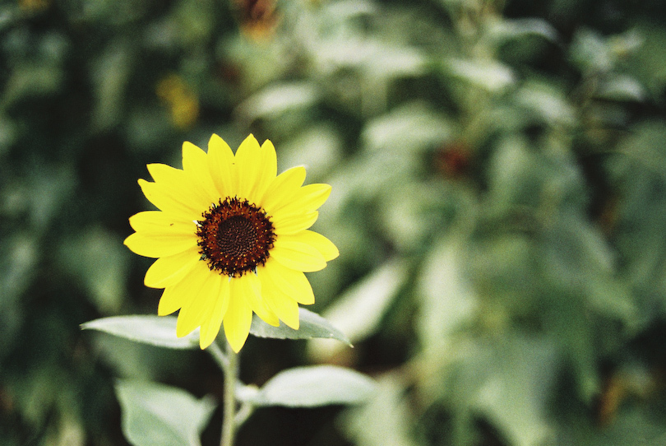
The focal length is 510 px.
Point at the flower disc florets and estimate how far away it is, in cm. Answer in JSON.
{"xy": [234, 237], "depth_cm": 21.8}
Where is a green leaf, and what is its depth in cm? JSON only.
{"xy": [312, 388], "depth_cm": 22.3}
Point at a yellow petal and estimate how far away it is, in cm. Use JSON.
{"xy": [198, 298], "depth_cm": 20.8}
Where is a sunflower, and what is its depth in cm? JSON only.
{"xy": [231, 239], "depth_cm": 21.8}
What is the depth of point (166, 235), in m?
0.21
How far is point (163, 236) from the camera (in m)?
0.21
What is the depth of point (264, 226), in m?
0.22
